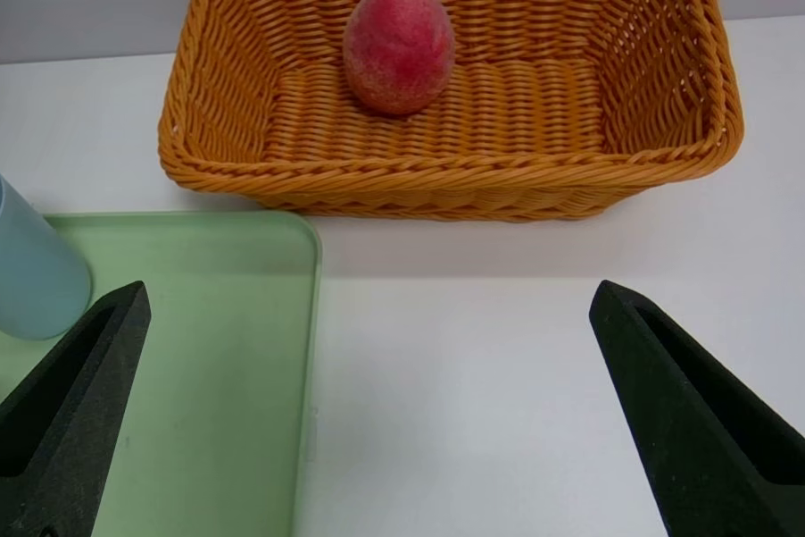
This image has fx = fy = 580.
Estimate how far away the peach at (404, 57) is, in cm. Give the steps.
Actual size ≈ 6.7 cm
Opposite edges: (344, 57), (453, 57)
Apparent size = 453 - 344 = 109 px
Distance from the camera = focal length * actual size / apparent size = 580 * 6.7 / 109 = 35.7 cm
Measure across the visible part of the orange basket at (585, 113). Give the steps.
Actual size ≈ 29.3 cm
Opposite edges: (164, 110), (740, 110)
Apparent size = 740 - 164 = 576 px
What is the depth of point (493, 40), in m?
0.40
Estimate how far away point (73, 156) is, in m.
0.45
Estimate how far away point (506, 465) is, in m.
0.31
